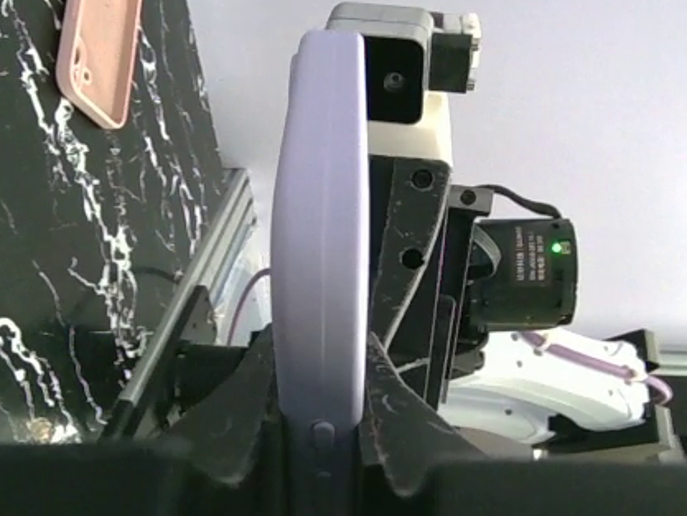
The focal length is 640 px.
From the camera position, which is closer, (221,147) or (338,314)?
(338,314)

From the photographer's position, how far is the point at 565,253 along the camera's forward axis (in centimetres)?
31.7

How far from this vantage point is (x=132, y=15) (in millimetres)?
486

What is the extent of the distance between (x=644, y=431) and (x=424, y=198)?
1.145 feet

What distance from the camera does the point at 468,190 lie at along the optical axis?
0.854 feet

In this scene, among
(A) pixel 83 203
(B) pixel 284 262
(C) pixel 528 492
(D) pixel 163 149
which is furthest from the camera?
(D) pixel 163 149

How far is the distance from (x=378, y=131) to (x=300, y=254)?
19.2 cm

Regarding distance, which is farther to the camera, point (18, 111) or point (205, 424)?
point (18, 111)

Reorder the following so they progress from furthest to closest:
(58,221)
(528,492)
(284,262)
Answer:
(58,221) > (284,262) > (528,492)

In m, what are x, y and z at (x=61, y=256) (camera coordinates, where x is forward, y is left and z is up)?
(0.413, 0.183, 0.001)

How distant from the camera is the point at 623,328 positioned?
0.88 meters

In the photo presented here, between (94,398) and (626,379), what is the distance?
391mm

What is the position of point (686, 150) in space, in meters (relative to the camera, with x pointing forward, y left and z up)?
(0.717, -0.382, 0.119)

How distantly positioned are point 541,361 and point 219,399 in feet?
1.25

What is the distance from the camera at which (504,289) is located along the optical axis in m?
0.32

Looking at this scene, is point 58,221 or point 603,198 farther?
point 603,198

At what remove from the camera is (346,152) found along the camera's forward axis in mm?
88

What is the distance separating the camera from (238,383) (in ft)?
0.34

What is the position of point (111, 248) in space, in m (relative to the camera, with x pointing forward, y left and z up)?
(0.476, 0.173, 0.007)

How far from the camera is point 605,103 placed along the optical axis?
69.4cm

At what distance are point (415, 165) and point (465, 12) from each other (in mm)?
473

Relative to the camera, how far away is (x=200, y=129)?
65.5 centimetres

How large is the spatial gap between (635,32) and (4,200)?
597 millimetres
